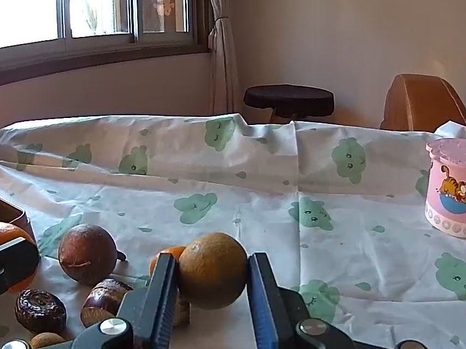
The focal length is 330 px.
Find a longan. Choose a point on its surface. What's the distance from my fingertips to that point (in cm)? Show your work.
Where the fingertips would meet: pixel (211, 268), depth ≈ 12.9 cm
Longan: pixel (212, 276), depth ≈ 10.7 cm
Ahead = object depth - fingertip depth = 10.7 - 12.9 = -2.2 cm
Right of the fingertips ≈ 0.0 cm
Down from the fingertips ≈ -0.3 cm
Total distance = √(ahead² + right² + down²) = √((-2.2)² + 0.0² + (-0.3)²) = 2.2 cm
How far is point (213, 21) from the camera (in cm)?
226.6
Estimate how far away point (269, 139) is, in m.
0.428
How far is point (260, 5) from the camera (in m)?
2.327
